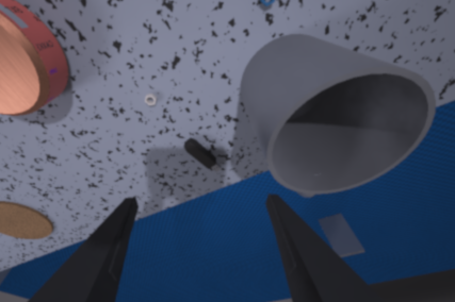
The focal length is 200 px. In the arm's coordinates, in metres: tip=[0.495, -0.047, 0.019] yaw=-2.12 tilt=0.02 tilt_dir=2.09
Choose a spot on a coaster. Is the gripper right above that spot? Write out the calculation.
Coaster: pixel (15, 220)
Where the gripper would land: (201, 106)
Error right in the picture ~ -0.288 m
Error up in the picture ~ -0.187 m
Picture right, in the arm's axes = (cos(yaw), sin(yaw)) = (cos(-2.12), sin(-2.12)) = (-0.522, -0.853)
Picture up, in the arm's axes = (-sin(yaw), cos(yaw)) = (0.853, -0.522)
Move = error right * picture right + error up * picture up = -0.288 * (-0.522, -0.853) + (-0.187) * (0.853, -0.522) = (-0.009, 0.343) m
Goal = tip + move = (0.495, -0.047) + (-0.009, 0.343) = (0.486, 0.296) m
Length of the move = sqrt((-0.009)**2 + 0.343**2) = 0.343 m
Lined up (within 0.02 m)? 0.343 >= 0.02, so no
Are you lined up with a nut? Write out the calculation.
Nut: pixel (150, 102)
Where the gripper would land: (201, 106)
Error right in the picture ~ -0.049 m
Error up in the picture ~ 0.005 m
Picture right, in the arm's axes = (cos(yaw), sin(yaw)) = (cos(-2.12), sin(-2.12)) = (-0.522, -0.853)
Picture up, in the arm's axes = (-sin(yaw), cos(yaw)) = (0.853, -0.522)
Move = error right * picture right + error up * picture up = -0.049 * (-0.522, -0.853) + 0.005 * (0.853, -0.522) = (0.030, 0.039) m
Goal = tip + move = (0.495, -0.047) + (0.030, 0.039) = (0.525, -0.008) m
Length of the move = sqrt(0.030**2 + 0.039**2) = 0.049 m
Lined up (within 0.02 m)? 0.049 >= 0.02, so no
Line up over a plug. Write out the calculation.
Plug: pixel (201, 154)
Where the gripper would land: (201, 106)
Error right in the picture ~ 0.000 m
Error up in the picture ~ -0.053 m
Picture right, in the arm's axes = (cos(yaw), sin(yaw)) = (cos(-2.12), sin(-2.12)) = (-0.522, -0.853)
Picture up, in the arm's axes = (-sin(yaw), cos(yaw)) = (0.853, -0.522)
Move = error right * picture right + error up * picture up = 0.000 * (-0.522, -0.853) + (-0.053) * (0.853, -0.522) = (-0.045, 0.028) m
Goal = tip + move = (0.495, -0.047) + (-0.045, 0.028) = (0.450, -0.019) m
Length of the move = sqrt((-0.045)**2 + 0.028**2) = 0.053 m
Already lined up (within 0.02 m)? 0.053 >= 0.02, so no
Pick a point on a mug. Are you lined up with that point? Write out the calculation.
Mug: pixel (335, 119)
Where the gripper would land: (201, 106)
Error right in the picture ~ 0.113 m
Error up in the picture ~ 0.003 m
Picture right, in the arm's axes = (cos(yaw), sin(yaw)) = (cos(-2.12), sin(-2.12)) = (-0.522, -0.853)
Picture up, in the arm's axes = (-sin(yaw), cos(yaw)) = (0.853, -0.522)
Move = error right * picture right + error up * picture up = 0.113 * (-0.522, -0.853) + 0.003 * (0.853, -0.522) = (-0.056, -0.098) m
Goal = tip + move = (0.495, -0.047) + (-0.056, -0.098) = (0.439, -0.145) m
Length of the move = sqrt((-0.056)**2 + (-0.098)**2) = 0.113 m
Lined up (within 0.02 m)? 0.113 >= 0.02, so no
